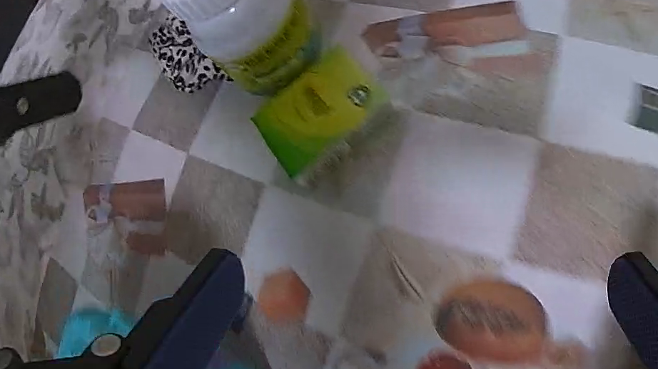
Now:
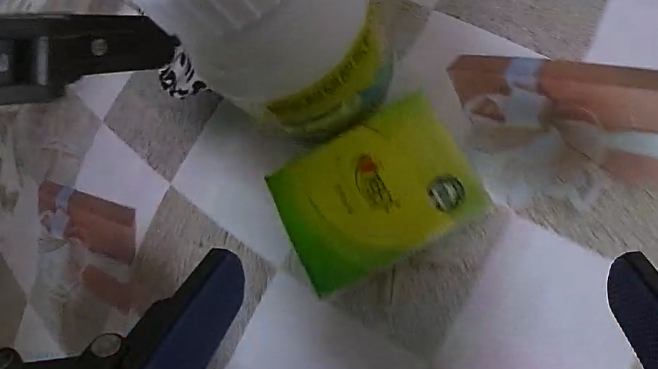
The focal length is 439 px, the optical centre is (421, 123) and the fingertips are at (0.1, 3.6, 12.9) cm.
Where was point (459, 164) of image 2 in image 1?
[368, 80]
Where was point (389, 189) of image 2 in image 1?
[326, 101]
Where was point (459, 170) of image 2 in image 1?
[367, 81]
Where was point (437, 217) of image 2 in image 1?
[356, 111]
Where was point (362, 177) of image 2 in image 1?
[309, 99]
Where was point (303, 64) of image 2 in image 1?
[259, 29]
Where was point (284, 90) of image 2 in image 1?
[248, 49]
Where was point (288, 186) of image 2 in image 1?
[266, 119]
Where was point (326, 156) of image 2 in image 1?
[287, 95]
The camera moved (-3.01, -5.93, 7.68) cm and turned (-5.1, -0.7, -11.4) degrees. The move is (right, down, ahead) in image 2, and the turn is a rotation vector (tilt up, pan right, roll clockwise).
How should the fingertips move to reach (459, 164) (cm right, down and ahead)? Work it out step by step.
Match in image 1: (368, 80)
Lens distortion: small
Corrected for the turn = (368, 80) rotated by (5.1, 0.7, 11.4) degrees = (386, 31)
Disparity in y = 31 - 164 = -133 px
Pixels from centre = 31 - 123 = -92 px
Depth = (focal length × move down - pixels from centre × move ahead) / disparity = (439 × (-5.93) - (-92) × 7.68) / (-133) = (-2603.27 - (-706.56)) / (-133) = -1896.71 / (-133) = 14.3 cm
Right of the camera = (x - centre x) × depth / focal length = (459 - 421) × 14.3 / 439 = 1.2 cm
Down from the camera = (y - centre y) × depth / focal length = (164 - 123) × 14.3 / 439 = 1.3 cm
Offset = (right, down, depth) - fingertips = (1.2, 1.3, 14.3) - (0.1, 3.6, 12.9) = (1.1, -2.3, 1.4) cm
Would closing now pinch that exact spot? no
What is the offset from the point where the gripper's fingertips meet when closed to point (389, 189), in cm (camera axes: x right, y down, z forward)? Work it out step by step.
Match in image 1: (326, 101)
Lens distortion: small
Corrected for the turn = (326, 101) rotated by (5.1, 0.7, 11.4) degrees = (341, 44)
Disparity in y = 44 - 189 = -145 px
Pixels from centre = 44 - 123 = -79 px
Depth = (focal length × move down - pixels from centre × move ahead) / disparity = (439 × (-5.93) - (-79) × 7.68) / (-145) = (-2603.27 - (-606.72)) / (-145) = -1996.55 / (-145) = 13.8 cm
Right of the camera = (x - centre x) × depth / focal length = (389 - 421) × 13.8 / 439 = -1.0 cm
Down from the camera = (y - centre y) × depth / focal length = (189 - 123) × 13.8 / 439 = 2.1 cm
Offset = (right, down, depth) - fingertips = (-1.0, 2.1, 13.8) - (0.1, 3.6, 12.9) = (-1.1, -1.5, 0.9) cm
Would closing now pinch that exact spot? maybe
